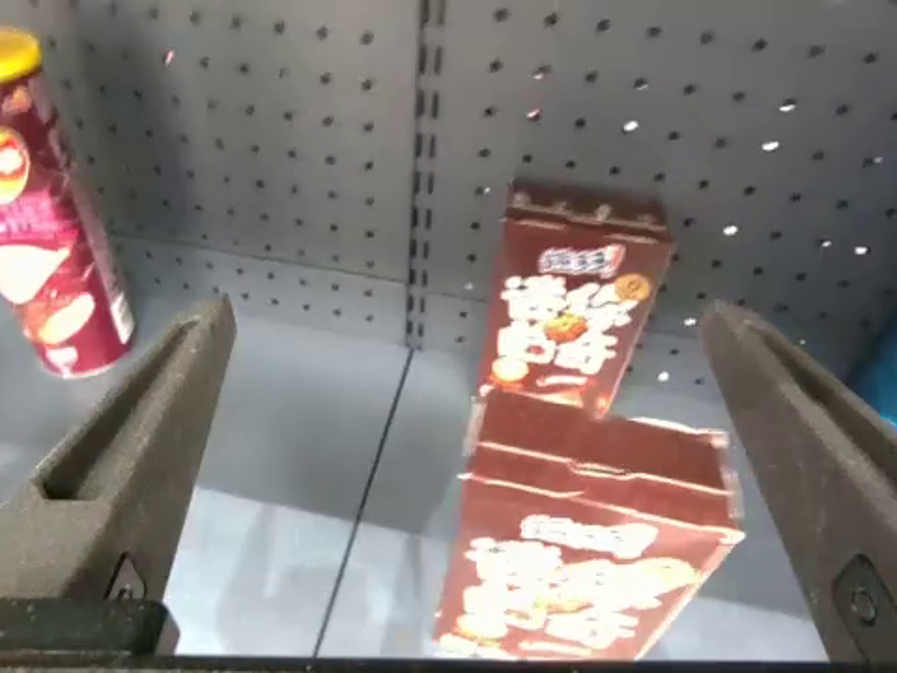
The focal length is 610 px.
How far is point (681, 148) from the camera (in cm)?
34.4
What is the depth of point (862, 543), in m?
0.074
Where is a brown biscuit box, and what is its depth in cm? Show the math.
Position in the image: (587, 242)
Opposite edges: (494, 285), (647, 312)
Span in pixels = sqrt((647 - 494)^2 + (312 - 285)^2) = 155 px
True span ≈ 9.3 cm
Depth = focal length * true span / span in pixels = 610 * 9.3 / 155 = 36.6 cm
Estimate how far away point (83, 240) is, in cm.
37.3
